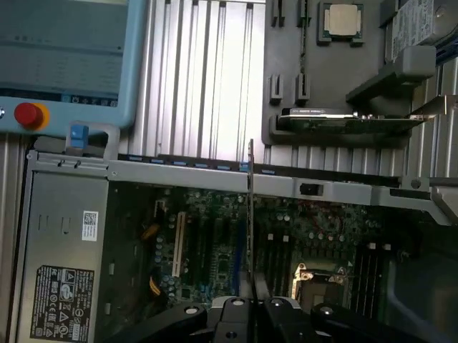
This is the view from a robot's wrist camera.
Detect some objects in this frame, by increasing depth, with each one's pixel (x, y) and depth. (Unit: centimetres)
- open silver computer case: [109, 242]; 25.5 cm
- green computer motherboard: [164, 248]; 38.7 cm

